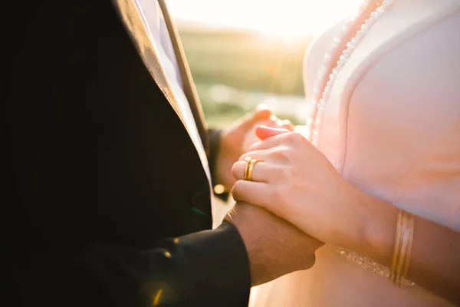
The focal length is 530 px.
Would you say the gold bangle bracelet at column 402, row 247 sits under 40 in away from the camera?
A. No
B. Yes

B

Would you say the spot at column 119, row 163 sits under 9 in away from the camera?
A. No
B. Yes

A

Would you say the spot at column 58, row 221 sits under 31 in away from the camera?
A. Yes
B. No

A

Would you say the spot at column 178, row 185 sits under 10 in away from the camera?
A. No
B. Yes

A

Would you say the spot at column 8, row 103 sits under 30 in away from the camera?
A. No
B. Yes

B

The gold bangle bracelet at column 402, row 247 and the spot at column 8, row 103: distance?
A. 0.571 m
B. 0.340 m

B

